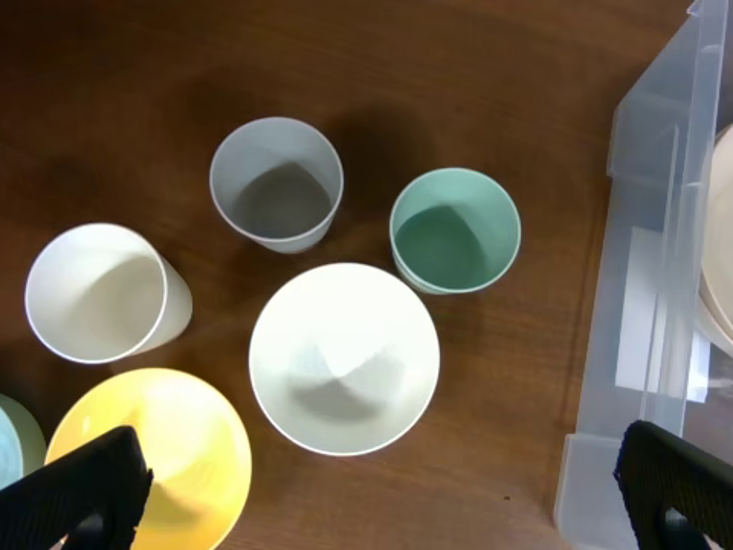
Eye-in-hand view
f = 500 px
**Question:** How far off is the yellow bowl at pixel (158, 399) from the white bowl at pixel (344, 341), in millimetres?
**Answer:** around 132 millimeters

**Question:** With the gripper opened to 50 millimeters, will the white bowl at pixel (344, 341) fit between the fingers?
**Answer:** no

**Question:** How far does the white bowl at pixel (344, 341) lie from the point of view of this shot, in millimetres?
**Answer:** around 358 millimeters

